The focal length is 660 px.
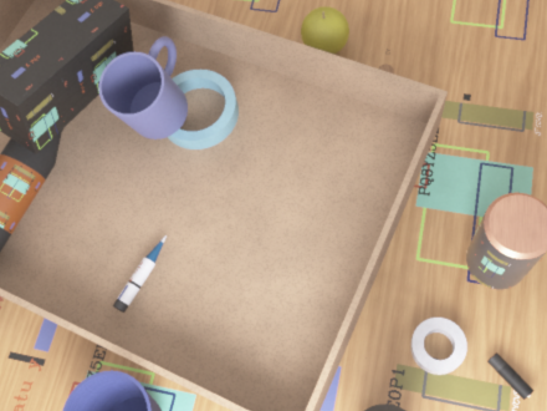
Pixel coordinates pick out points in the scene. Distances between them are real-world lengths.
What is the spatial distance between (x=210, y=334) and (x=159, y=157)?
0.231m

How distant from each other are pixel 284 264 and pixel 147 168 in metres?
0.213

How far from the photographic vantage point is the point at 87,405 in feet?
2.167

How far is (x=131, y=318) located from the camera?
2.443 ft

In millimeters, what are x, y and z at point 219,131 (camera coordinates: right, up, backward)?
(-65, 90, -792)

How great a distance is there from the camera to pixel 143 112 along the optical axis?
711mm

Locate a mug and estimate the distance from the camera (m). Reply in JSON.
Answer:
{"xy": [141, 89], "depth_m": 0.810}

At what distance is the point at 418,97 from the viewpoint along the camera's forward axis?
2.447 feet

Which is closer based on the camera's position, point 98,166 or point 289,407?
point 289,407

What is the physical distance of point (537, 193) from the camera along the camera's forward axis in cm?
74.3

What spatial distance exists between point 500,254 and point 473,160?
18.7 cm

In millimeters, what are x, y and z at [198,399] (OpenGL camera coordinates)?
(-80, -206, -706)

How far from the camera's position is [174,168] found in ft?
2.649

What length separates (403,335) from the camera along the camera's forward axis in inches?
27.72

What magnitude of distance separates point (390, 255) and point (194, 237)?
0.748ft

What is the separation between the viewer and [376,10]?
861mm
